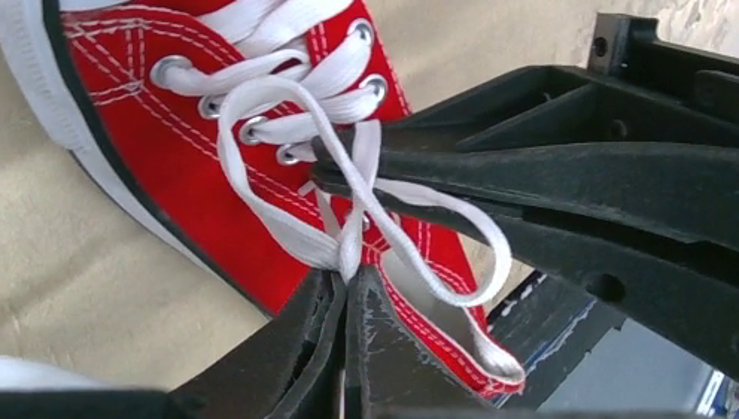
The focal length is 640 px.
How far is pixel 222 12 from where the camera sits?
147 mm

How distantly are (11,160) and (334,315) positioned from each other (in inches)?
4.24

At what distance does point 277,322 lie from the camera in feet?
0.346

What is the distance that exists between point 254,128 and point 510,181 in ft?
0.221

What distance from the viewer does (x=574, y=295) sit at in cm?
43.9

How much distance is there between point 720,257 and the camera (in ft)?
0.460

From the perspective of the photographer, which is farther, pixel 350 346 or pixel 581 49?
pixel 581 49

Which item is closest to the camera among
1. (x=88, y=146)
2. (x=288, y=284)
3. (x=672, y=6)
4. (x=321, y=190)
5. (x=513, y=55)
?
(x=88, y=146)

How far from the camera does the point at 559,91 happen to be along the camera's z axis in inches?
7.37

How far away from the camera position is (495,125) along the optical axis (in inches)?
7.24

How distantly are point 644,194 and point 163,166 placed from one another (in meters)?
0.115

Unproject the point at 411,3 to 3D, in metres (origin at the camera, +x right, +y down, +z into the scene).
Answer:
(0.017, -0.080, 0.244)

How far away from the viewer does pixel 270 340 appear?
0.319 ft

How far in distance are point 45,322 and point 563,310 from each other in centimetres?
33.6

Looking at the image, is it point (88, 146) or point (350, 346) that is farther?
point (88, 146)

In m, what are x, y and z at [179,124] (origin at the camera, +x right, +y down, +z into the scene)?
(-0.047, -0.021, 0.158)

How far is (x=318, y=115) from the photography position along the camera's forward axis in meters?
0.160

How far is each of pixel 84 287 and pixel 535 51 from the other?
22.9 centimetres

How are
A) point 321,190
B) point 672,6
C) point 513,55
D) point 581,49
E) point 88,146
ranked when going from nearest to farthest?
1. point 88,146
2. point 321,190
3. point 513,55
4. point 581,49
5. point 672,6

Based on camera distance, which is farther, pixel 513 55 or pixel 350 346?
pixel 513 55

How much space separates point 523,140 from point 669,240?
4.5cm

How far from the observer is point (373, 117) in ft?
0.595

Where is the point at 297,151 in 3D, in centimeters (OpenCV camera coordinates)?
(-2.0, -1.6, 17.5)
